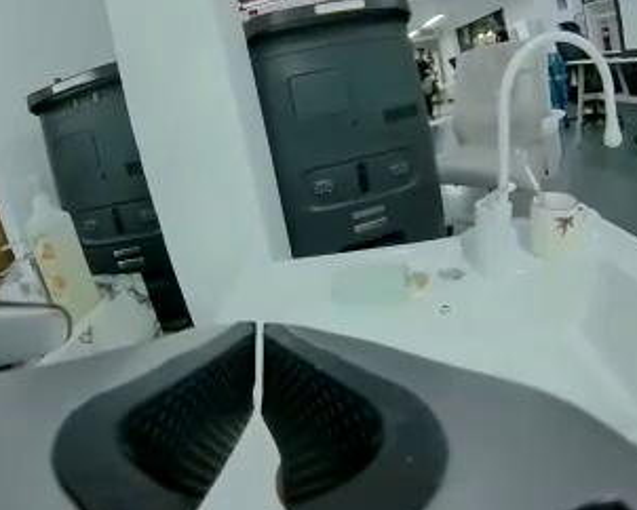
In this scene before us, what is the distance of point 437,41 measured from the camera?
17.038ft

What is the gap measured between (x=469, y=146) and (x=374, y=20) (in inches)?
34.15

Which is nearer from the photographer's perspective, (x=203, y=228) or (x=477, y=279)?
(x=477, y=279)

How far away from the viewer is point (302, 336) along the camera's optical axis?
0.106 metres

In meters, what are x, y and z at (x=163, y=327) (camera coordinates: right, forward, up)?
(-0.516, 1.025, -0.269)

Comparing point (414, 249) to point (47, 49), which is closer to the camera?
point (414, 249)

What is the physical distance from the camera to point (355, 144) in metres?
0.833

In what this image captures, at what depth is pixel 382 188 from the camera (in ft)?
2.975

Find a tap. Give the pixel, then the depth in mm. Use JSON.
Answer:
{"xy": [507, 131], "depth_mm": 418}

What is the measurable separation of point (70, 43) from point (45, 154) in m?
0.616

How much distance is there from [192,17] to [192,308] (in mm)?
594

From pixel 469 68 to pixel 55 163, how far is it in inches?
72.38

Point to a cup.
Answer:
(560, 220)

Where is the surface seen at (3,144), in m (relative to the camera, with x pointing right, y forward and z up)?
(-1.109, 0.743, 0.327)

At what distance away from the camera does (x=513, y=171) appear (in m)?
1.092

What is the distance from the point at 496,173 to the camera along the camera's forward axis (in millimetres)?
1108

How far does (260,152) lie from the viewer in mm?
623

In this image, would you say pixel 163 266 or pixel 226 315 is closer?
pixel 226 315

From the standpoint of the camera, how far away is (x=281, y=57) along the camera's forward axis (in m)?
0.696
